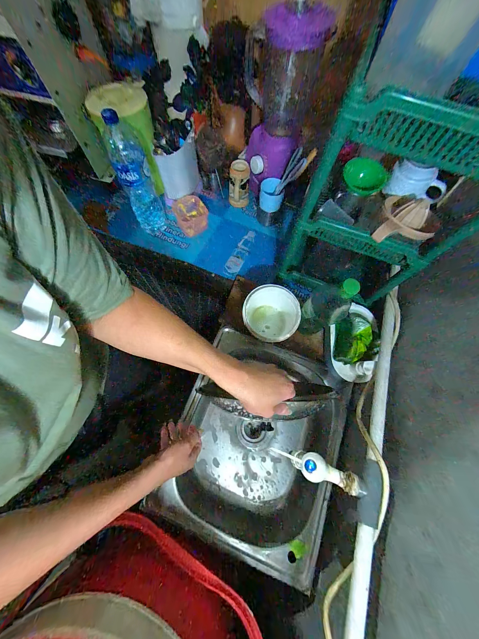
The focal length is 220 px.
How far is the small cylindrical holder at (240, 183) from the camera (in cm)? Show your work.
Endpoints: (240, 158), (238, 208)
Real size: about 16.7 cm
Size in the image = sqrt((240 - 238)^2 + (208 - 158)^2) = 50 px
Distance from the camera = focal length * real size / size in the image = 220 * 16.7 / 50 = 73.5 cm
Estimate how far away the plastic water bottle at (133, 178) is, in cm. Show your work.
Endpoints: (108, 108), (156, 233)
Real size: about 36.7 cm
Size in the image = sqrt((156 - 108)^2 + (233 - 108)^2) = 134 px
Distance from the camera = focal length * real size / size in the image = 220 * 36.7 / 134 = 60.3 cm
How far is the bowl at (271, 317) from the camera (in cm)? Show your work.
Endpoints: (272, 284), (272, 343)
Real size: about 15.0 cm
Size in the image = 343 - 284 = 59 px
Distance from the camera = focal length * real size / size in the image = 220 * 15.0 / 59 = 55.9 cm
